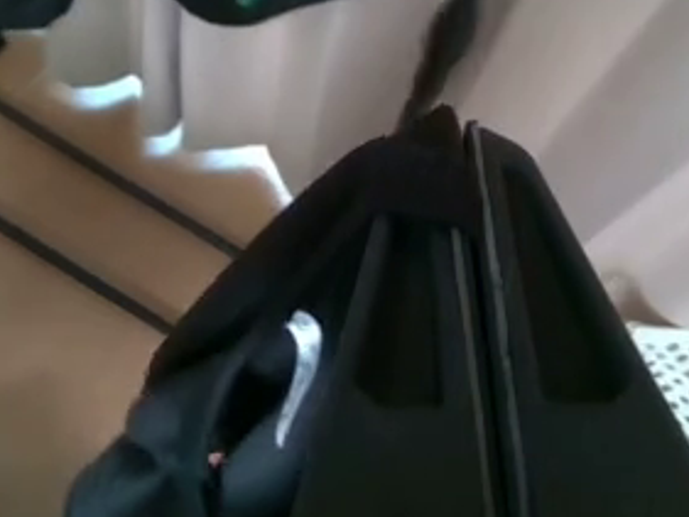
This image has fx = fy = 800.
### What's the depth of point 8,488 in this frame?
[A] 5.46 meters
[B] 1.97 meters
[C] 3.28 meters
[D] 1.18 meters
D

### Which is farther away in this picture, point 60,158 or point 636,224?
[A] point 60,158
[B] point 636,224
A

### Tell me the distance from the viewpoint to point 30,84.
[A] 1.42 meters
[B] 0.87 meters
A

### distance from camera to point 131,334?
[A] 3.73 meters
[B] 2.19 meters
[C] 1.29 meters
C

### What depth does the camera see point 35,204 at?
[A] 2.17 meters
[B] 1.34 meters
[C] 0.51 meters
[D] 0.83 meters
B

